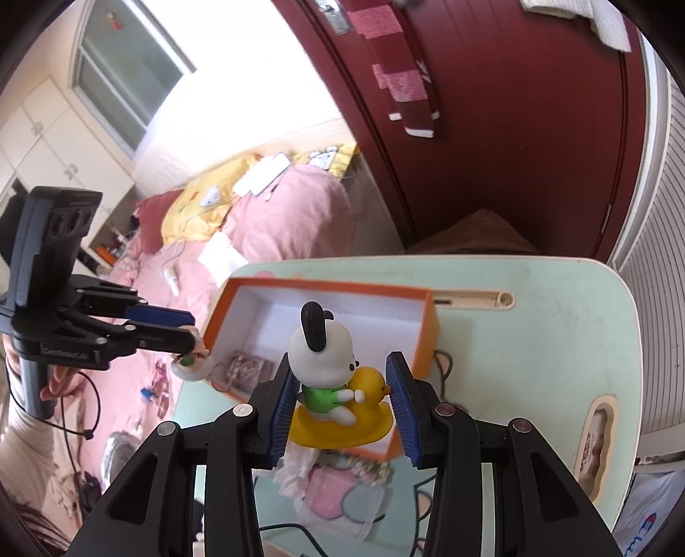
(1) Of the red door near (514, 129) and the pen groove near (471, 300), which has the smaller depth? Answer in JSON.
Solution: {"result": "pen groove"}
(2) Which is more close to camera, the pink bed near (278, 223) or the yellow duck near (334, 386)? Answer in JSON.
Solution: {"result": "yellow duck"}
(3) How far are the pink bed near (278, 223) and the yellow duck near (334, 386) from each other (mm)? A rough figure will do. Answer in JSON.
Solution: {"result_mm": 559}
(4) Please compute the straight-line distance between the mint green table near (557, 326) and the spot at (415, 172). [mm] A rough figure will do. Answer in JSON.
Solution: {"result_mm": 634}
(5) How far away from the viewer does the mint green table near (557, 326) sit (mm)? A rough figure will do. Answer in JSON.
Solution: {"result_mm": 180}
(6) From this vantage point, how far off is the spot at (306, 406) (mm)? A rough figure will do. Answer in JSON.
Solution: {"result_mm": 103}
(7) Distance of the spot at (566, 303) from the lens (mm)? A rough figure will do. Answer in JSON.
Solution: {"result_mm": 183}
